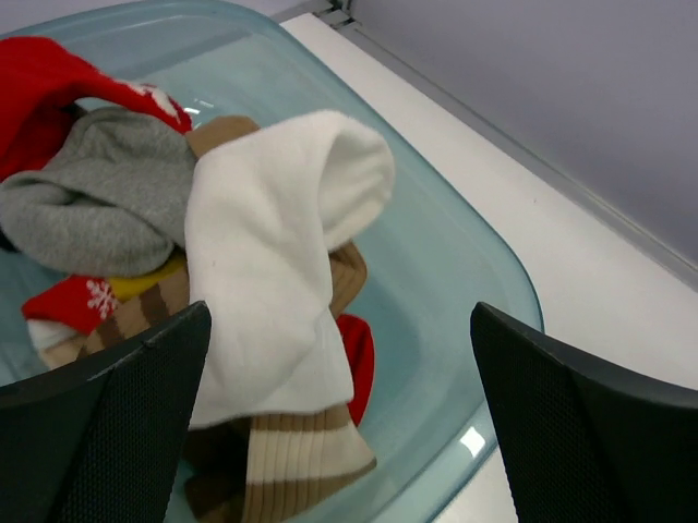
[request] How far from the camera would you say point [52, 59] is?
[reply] From the look of it, point [52, 59] is 243 mm from the camera.
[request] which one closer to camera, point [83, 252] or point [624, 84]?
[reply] In the depth comparison of point [83, 252] and point [624, 84], the closer one is point [83, 252].
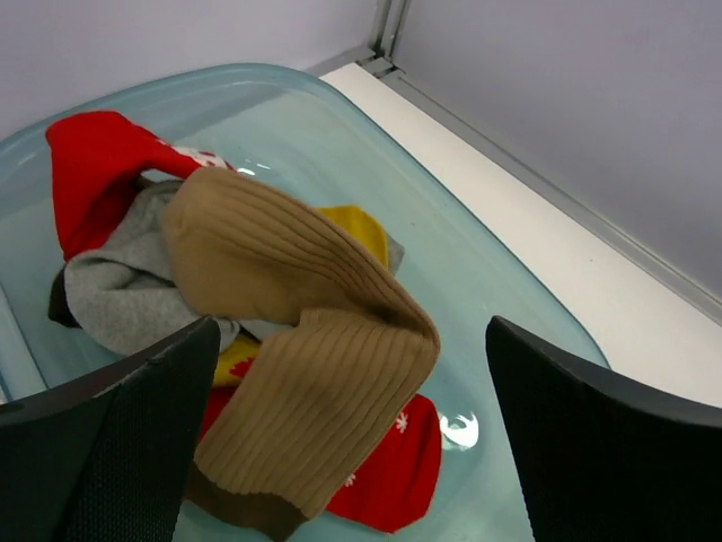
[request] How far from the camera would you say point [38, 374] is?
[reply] From the look of it, point [38, 374] is 200 mm from the camera.
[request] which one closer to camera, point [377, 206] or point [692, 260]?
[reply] In the depth comparison of point [377, 206] and point [692, 260], the closer one is point [377, 206].
